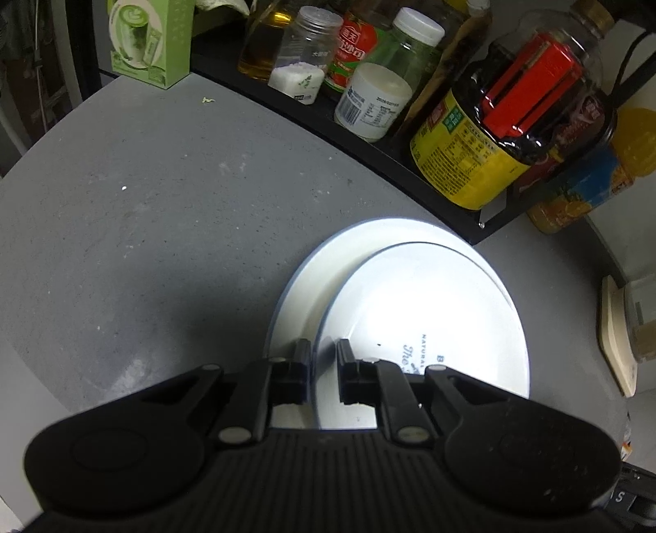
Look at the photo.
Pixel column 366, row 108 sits 23.0 cm from the camera.
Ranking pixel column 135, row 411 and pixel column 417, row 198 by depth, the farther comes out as pixel column 417, row 198.
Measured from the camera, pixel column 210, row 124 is 23.0 cm away.
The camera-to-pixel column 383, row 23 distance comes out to 19.1 cm.
